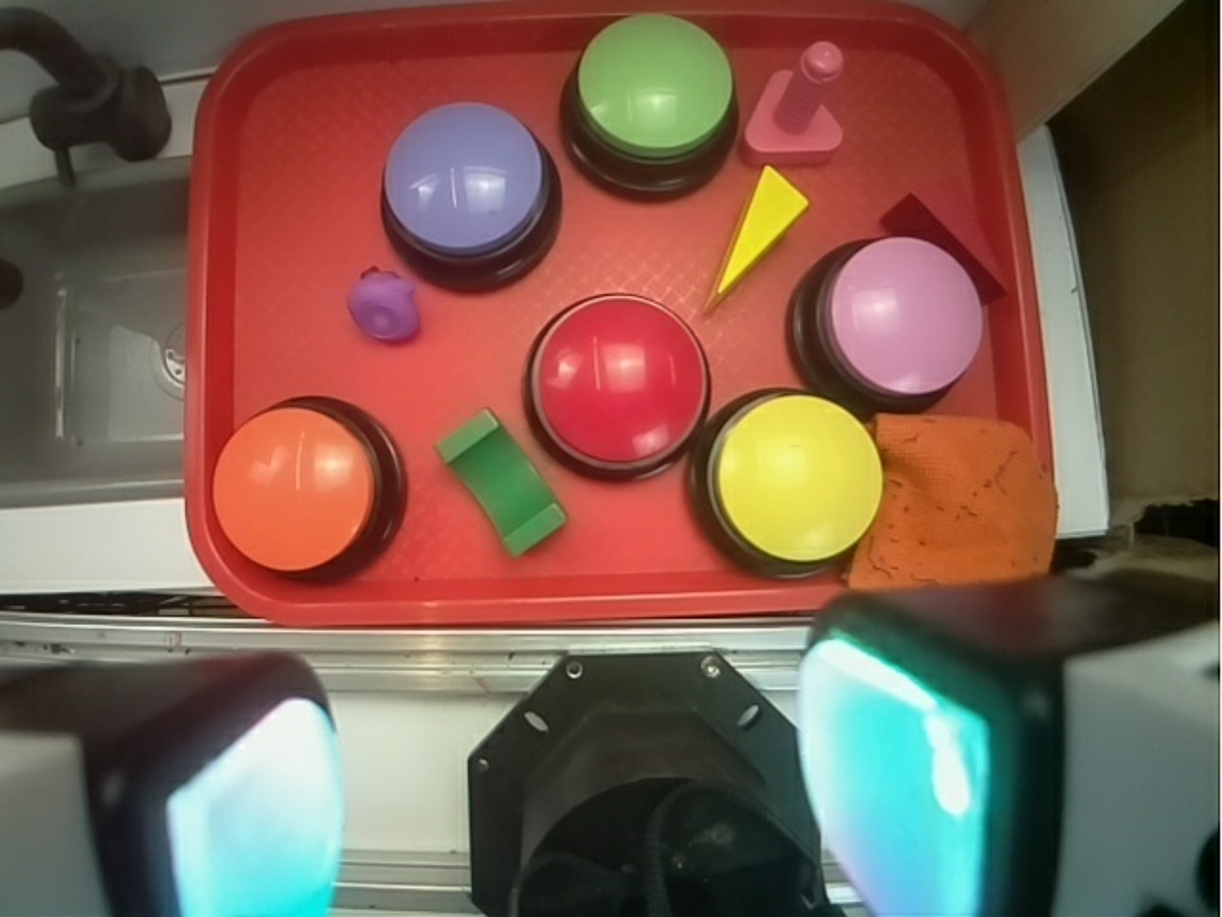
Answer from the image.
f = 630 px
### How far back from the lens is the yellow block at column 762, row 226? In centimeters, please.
about 27.7 cm

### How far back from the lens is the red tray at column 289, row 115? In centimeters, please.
about 31.5 cm

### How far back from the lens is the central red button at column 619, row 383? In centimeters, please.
about 27.6 cm

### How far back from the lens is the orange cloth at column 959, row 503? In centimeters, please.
about 26.9 cm

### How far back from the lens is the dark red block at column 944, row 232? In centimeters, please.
about 27.9 cm

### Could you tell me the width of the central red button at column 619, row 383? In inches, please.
about 3.1 in

